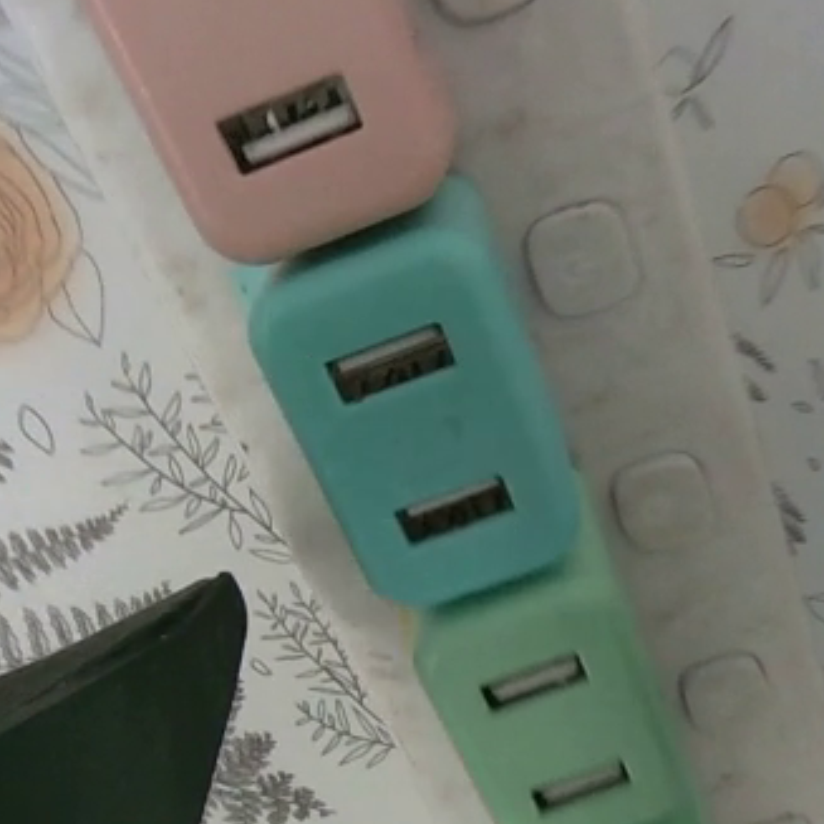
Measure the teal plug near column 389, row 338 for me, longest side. 41mm
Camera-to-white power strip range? 179mm
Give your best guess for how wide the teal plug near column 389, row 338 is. 26mm
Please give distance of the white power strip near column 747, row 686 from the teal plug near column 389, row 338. 108mm
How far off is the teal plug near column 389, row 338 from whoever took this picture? 99mm
